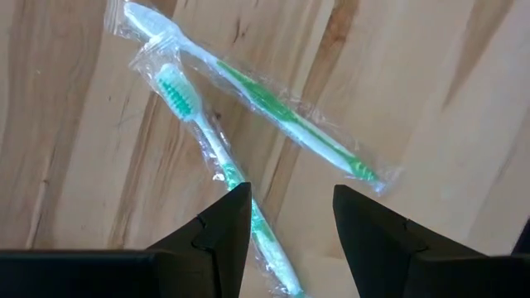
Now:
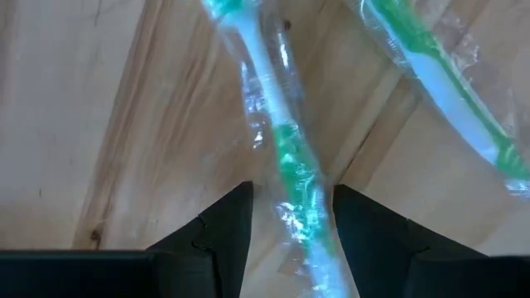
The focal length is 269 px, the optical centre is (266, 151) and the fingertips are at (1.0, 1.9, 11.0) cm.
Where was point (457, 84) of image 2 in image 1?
[312, 133]
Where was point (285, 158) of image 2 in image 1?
[231, 182]
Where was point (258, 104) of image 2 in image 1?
[210, 152]
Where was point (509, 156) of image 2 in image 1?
[356, 169]
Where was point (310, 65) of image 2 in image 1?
[234, 134]
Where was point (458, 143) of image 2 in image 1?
[329, 166]
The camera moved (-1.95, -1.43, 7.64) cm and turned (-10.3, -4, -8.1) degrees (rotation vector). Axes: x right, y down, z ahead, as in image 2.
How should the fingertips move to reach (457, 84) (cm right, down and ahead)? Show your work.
In image 1: (312, 133)
Lens distortion: small
With the camera's turn undone = (312, 133) rotated by (10.3, 4, 8.1) degrees = (339, 91)
Parallax in x = 339 − 457 = -118 px
Pixels from centre = 339 − 266 = 73 px
Depth = (focal length × move right − pixels from centre × move ahead) / parallax = (269 × (-1.95) − 73 × 7.64) / (-118) = (-524.55 − 557.72) / (-118) = -1082.27 / (-118) = 9.2 cm
Right of the camera = (x − centre x) × depth / focal length = (457 − 266) × 9.2 / 269 = 6.5 cm
Down from the camera = (y − centre y) × depth / focal length = (84 − 151) × 9.2 / 269 = -2.3 cm
From the fingertips = (right, down, depth) − fingertips = (6.5, -2.3, 9.2) − (1.0, 1.9, 11.0) = (5.5, -4.2, -1.8) cm
Between the fingers? no
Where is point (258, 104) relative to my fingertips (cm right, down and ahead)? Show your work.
In image 1: (210, 152)
Lens distortion: small
With the camera's turn undone = (210, 152) rotated by (10.3, 4, 8.1) degrees = (232, 97)
Parallax in x = 232 − 258 = -26 px
Pixels from centre = 232 − 266 = -34 px
Depth = (focal length × move right − pixels from centre × move ahead) / parallax = (269 × (-1.95) − (-34) × 7.64) / (-26) = (-524.55 − (-259.76)) / (-26) = -264.79 / (-26) = 10.2 cm
Right of the camera = (x − centre x) × depth / focal length = (258 − 266) × 10.2 / 269 = -0.3 cm
Down from the camera = (y − centre y) × depth / focal length = (104 − 151) × 10.2 / 269 = -1.8 cm
From the fingertips = (right, down, depth) − fingertips = (-0.3, -1.8, 10.2) − (1.0, 1.9, 11.0) = (-1.3, -3.7, -0.8) cm
Between the fingers? no
